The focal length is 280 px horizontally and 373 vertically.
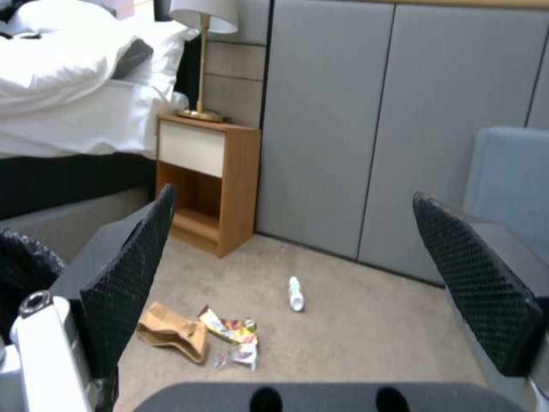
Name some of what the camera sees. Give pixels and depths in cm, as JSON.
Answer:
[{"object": "brown paper bag", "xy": [171, 333], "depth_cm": 71.8}, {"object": "small white bottle", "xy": [294, 293], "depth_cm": 96.3}, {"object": "colourful snack wrapper", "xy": [229, 328], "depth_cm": 78.8}]

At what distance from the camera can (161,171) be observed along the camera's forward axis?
1.302 metres

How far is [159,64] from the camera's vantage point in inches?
50.10

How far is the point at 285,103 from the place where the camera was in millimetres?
1374

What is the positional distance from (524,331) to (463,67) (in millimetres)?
1344

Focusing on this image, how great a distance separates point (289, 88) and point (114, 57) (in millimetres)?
740

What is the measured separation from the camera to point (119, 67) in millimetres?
1114

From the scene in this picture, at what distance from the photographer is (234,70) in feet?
4.621

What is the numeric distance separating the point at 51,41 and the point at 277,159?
931mm

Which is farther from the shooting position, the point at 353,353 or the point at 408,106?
the point at 408,106

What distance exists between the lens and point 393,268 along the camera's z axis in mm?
1327

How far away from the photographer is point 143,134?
1.151m

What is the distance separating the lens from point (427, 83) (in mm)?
1174

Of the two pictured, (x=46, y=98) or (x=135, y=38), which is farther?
(x=135, y=38)

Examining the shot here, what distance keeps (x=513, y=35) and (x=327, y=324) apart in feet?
3.587

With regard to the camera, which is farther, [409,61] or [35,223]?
[409,61]

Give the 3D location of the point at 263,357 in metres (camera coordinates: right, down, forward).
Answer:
(-0.028, 0.299, 0.735)

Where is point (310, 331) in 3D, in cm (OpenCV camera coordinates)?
(11.2, 29.1, 86.3)
